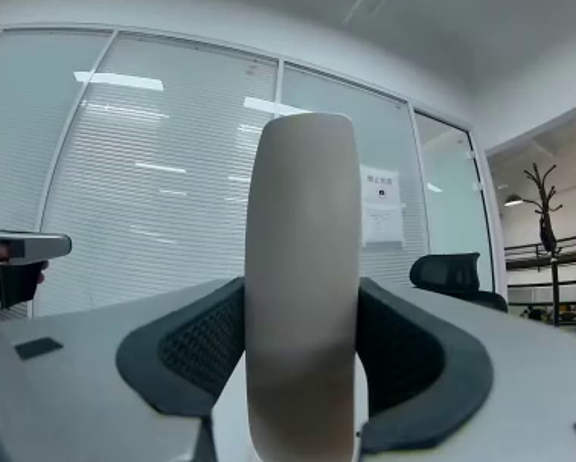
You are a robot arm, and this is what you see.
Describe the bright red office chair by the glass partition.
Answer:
The chair is black, not red.
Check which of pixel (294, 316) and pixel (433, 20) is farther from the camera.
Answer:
pixel (433, 20)
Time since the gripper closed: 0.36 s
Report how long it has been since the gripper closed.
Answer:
0.36 s
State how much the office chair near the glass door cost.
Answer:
The photo can't show what the chair cost.
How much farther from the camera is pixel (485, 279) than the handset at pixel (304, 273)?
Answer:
1.51 metres
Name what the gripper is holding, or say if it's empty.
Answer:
A pale, elongated handset-like object
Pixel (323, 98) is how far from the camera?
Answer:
1.26 metres
